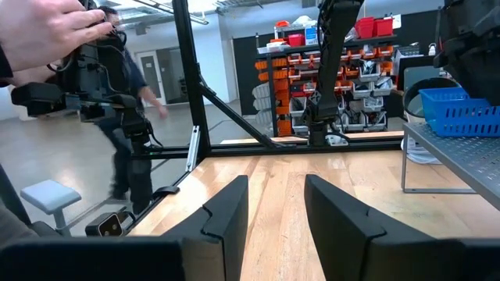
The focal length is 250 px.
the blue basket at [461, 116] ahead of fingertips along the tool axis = 9.8 inches.
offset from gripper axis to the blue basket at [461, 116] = Right by 11.3 inches, down by 1.4 inches.
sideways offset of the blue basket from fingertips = Right by 11.3 inches.
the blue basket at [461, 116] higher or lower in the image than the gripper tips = Higher.
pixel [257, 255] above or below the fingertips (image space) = Below.
